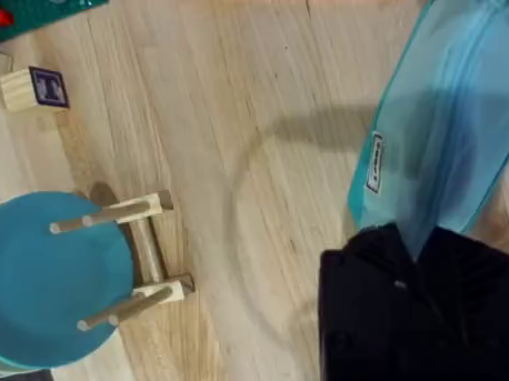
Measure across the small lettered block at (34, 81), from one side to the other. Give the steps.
Real size ≈ 3.2 cm
Edges: (34, 67), (34, 109)
Size in pixels = 109 − 67 = 42 px
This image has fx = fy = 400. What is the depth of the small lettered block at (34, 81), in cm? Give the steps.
Distance = focal length × real size / size in pixels = 400 × 3.2 / 42 = 30.5 cm
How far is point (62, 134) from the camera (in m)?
0.333
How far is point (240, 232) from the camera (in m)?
0.305
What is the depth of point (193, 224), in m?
0.314
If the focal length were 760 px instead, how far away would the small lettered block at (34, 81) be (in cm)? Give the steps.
Distance = focal length × real size / size in pixels = 760 × 3.2 / 42 = 57.9 cm
